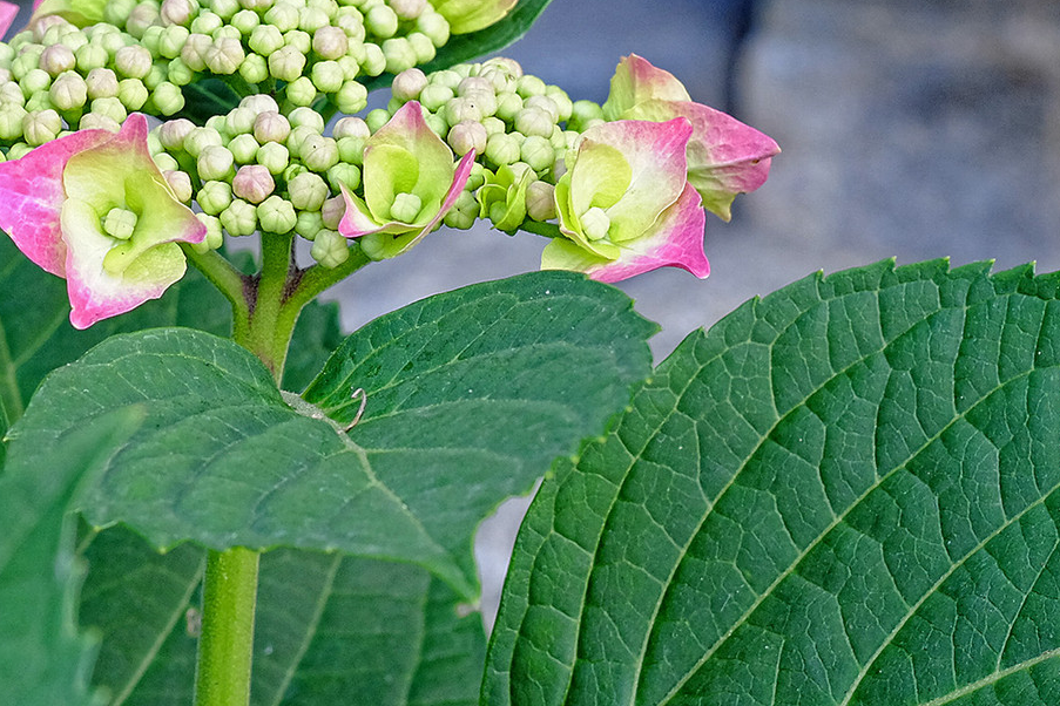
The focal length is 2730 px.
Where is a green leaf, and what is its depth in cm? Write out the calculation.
Position in the image: (373, 467)
Opposite edges: (13, 443), (648, 370)
Span in the image = √((648 − 13)² + (443 − 370)²) = 639 px
True span ≈ 7.8 cm
Depth = focal length × true span / span in the image = 2730 × 7.8 / 639 = 33.3 cm
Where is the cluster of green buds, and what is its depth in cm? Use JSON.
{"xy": [284, 137], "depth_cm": 36.5}
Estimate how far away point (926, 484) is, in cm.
37.4
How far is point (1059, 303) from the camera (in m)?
0.369
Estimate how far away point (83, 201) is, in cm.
35.6
